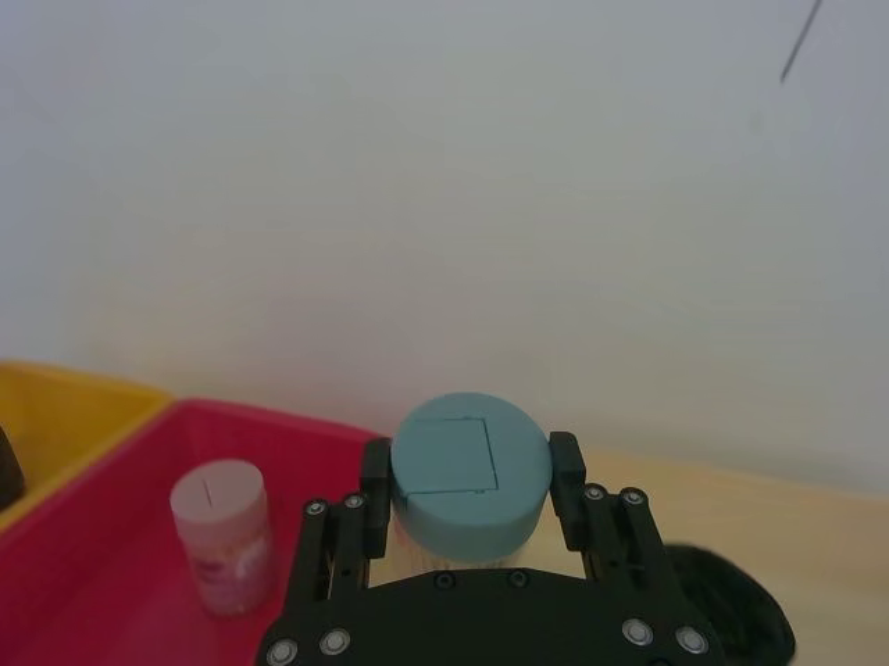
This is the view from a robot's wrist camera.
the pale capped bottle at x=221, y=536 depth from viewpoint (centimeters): 29.5
